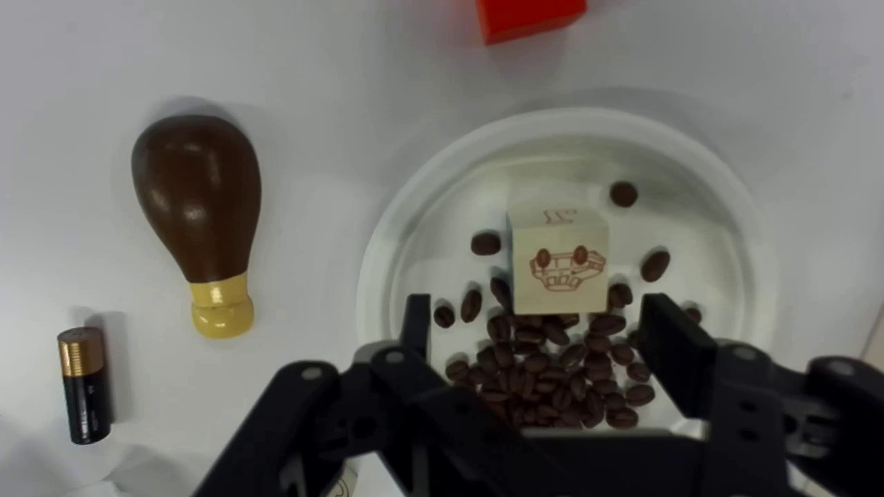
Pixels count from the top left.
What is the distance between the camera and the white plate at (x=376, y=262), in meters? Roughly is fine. 0.19 m
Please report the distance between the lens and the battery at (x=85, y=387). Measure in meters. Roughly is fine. 0.21 m
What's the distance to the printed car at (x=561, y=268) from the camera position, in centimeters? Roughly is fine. 16 cm
